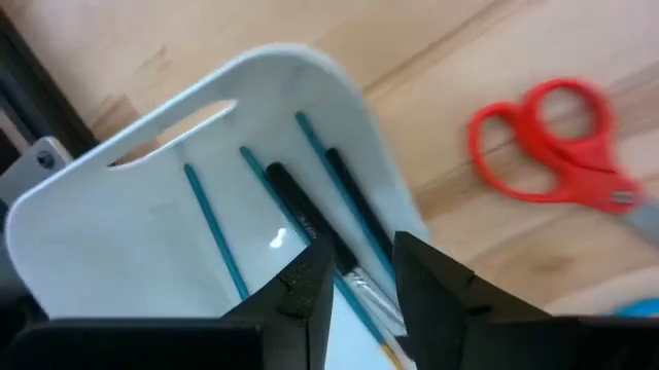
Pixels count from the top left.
1. What is the Euclidean distance from the gripper fingertips to the thin blue pen near (x=196, y=184), in centimetres?
That's about 11.8 cm.
